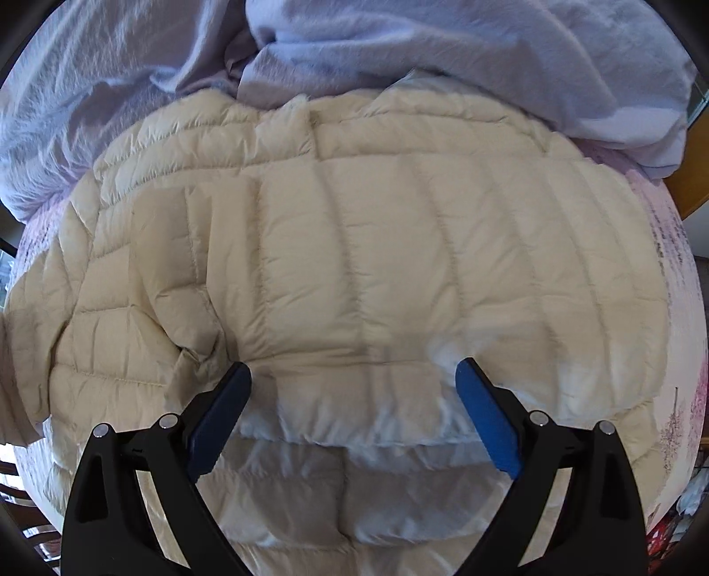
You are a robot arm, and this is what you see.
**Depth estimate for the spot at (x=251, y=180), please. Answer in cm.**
approx. 14.2 cm

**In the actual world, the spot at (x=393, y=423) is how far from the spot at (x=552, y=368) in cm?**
approx. 8.9 cm

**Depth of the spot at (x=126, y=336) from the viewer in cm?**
approx. 11.7 cm

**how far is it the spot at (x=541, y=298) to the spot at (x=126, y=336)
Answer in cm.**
approx. 24.2 cm

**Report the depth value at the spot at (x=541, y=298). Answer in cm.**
approx. 12.6 cm

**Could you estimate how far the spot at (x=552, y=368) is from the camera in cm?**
approx. 11.1 cm

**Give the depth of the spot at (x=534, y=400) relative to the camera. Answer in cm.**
approx. 10.7 cm

